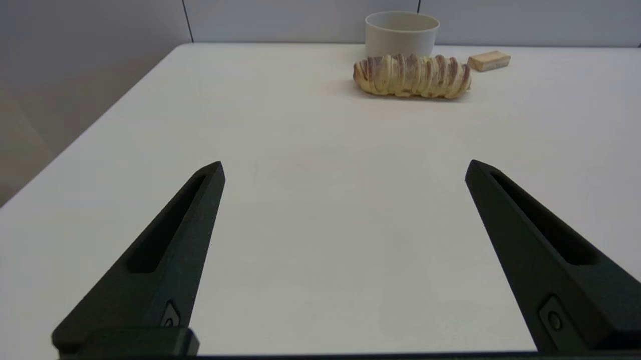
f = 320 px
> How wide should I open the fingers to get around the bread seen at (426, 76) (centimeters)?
5.1 cm.
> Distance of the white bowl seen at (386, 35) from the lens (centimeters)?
46.4 cm.
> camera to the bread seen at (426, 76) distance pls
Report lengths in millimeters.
405 mm.
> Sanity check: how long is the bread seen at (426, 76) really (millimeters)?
147 mm.
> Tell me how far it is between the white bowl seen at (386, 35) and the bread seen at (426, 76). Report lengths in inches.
4.2 in.
